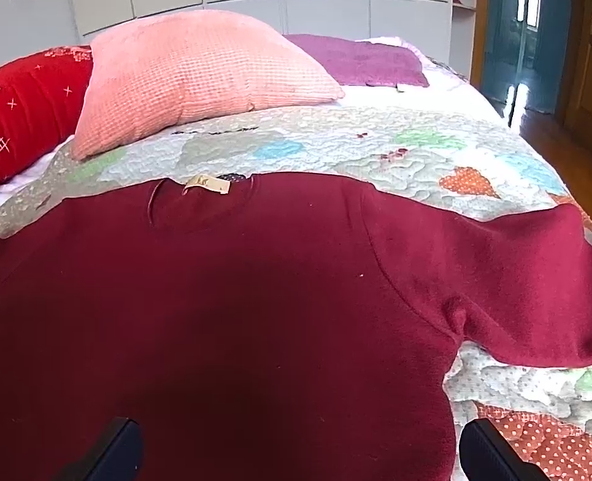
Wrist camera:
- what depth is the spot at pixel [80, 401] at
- 17.4 centimeters
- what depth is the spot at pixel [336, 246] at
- 27.4 centimeters
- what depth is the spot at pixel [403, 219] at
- 29.0 centimeters
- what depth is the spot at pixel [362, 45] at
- 87.7 centimeters
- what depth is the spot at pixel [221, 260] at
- 27.2 centimeters
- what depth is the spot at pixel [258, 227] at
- 30.0 centimeters
